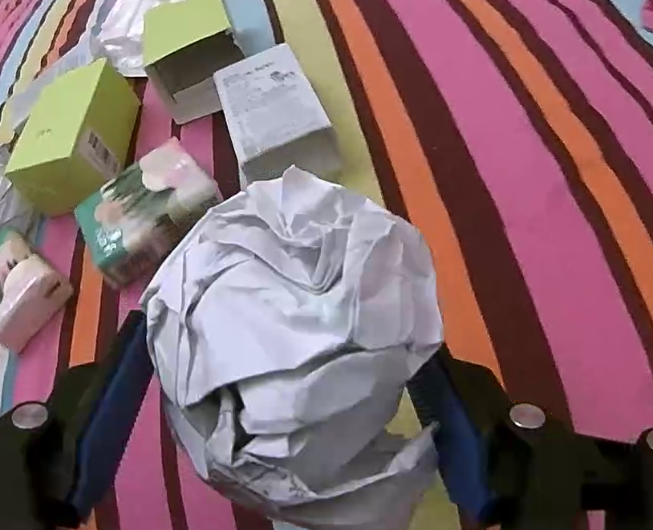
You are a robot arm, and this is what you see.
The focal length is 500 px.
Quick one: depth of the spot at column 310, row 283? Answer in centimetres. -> The camera is 8.4 centimetres from the spot at column 310, row 283.
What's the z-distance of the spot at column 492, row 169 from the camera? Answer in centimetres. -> The depth is 22.0 centimetres.
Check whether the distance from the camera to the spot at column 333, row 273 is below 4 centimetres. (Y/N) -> N
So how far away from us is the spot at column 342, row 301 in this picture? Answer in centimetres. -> The depth is 7.8 centimetres.
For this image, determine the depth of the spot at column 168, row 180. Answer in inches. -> Estimated at 9.2 inches.
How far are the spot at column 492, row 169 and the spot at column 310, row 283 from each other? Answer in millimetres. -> Straight line: 165 millimetres.
